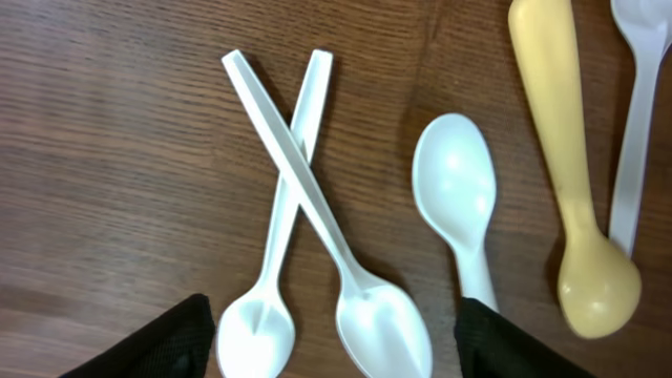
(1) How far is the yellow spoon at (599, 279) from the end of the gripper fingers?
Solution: Something like 12.8 centimeters.
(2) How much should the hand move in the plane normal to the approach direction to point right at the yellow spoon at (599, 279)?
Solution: Move 11.6 centimeters right and 2.6 centimeters down.
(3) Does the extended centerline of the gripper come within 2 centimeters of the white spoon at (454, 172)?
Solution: no
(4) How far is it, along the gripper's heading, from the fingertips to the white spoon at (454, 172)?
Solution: 5.6 centimeters or so.
